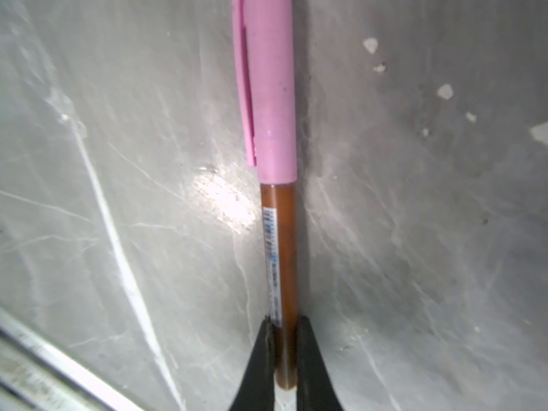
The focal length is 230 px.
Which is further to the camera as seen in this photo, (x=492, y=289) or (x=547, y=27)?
(x=492, y=289)

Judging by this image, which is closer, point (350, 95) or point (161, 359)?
point (350, 95)

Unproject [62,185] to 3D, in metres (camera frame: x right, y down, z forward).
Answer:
(-0.088, -0.008, 0.099)

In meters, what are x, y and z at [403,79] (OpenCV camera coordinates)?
(0.040, -0.037, 0.069)

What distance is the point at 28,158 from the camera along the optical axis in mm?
99

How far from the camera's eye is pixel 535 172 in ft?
0.229

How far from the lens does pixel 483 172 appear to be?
0.072m

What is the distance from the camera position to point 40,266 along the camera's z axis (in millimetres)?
111

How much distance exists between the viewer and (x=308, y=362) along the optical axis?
2.77 inches

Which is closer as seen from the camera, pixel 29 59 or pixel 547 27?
pixel 547 27

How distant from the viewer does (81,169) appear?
0.096 metres

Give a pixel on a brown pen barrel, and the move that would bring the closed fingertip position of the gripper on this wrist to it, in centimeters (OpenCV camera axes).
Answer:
[283,248], offset (0.0, -3.4, -1.8)

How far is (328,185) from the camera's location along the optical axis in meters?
0.080

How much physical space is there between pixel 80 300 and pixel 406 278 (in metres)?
0.143

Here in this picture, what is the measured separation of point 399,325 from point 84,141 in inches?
5.54

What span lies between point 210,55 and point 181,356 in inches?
4.71

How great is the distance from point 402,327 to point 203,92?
11.1 centimetres

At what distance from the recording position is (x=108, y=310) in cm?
11.1

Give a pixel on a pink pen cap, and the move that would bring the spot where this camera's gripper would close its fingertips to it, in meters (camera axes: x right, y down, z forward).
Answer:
(269, 89), offset (-0.004, -0.079, -0.030)
